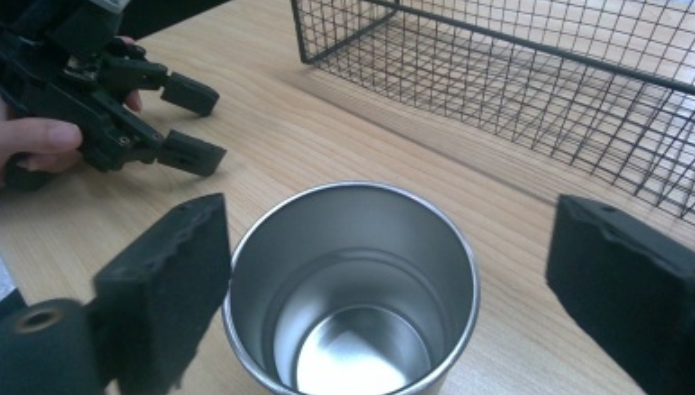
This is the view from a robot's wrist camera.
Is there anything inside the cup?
No, the cup looks empty.
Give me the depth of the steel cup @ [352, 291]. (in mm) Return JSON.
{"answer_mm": 185}
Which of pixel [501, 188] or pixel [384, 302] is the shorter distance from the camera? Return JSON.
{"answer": "pixel [384, 302]"}
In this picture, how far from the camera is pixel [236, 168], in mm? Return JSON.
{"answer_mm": 288}
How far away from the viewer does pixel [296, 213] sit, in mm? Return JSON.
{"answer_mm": 151}
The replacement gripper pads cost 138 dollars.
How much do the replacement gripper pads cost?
138 dollars
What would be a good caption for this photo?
A gripper's view of a metal cup on a wooden table, with a wire basket and another gripper nearby.
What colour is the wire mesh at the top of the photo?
Black
